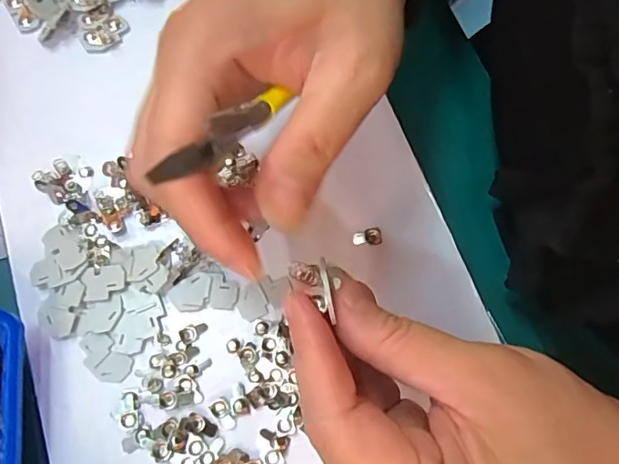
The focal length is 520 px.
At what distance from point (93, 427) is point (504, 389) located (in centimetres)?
17.4

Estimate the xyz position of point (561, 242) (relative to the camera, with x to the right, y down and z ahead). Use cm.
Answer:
(9.4, 0.4, 19.2)

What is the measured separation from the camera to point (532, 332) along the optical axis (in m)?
0.235

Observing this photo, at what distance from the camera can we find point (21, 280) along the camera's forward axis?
0.246 metres

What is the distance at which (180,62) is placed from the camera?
0.153 metres

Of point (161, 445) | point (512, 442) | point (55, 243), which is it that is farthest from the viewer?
point (55, 243)

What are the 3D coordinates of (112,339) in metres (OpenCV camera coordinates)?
(-0.090, 0.049, 0.236)

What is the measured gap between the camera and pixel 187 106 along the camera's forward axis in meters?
0.150

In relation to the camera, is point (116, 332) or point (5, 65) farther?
point (5, 65)

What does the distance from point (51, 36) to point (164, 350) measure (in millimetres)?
183

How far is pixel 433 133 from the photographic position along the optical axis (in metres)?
0.283

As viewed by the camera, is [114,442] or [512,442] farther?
[114,442]

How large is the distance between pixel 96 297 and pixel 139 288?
0.021 metres

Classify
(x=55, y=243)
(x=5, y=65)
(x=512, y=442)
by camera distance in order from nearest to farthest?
(x=512, y=442) → (x=55, y=243) → (x=5, y=65)

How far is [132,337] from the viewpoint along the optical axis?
236 mm

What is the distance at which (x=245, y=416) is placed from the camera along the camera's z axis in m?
0.228

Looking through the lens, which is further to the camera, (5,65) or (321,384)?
(5,65)

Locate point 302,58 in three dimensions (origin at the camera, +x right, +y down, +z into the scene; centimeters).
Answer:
(-0.2, -5.4, 16.1)

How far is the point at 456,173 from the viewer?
0.926 feet

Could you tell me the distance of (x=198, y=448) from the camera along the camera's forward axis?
0.729ft

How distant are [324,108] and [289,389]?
0.434 ft

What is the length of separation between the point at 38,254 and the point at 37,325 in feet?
0.111

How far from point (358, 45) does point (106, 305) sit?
0.163 metres
